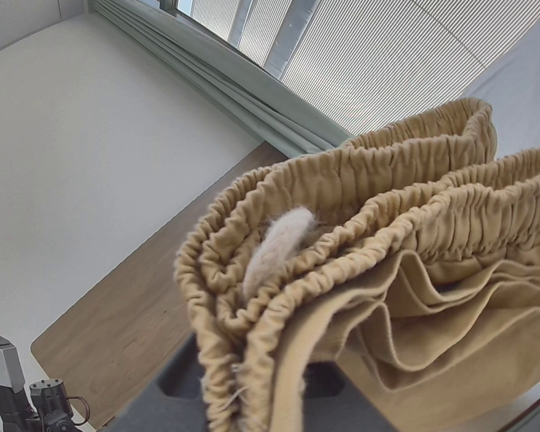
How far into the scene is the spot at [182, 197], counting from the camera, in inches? 40.8 in
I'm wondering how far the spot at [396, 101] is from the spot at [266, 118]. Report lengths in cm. 60.7 cm
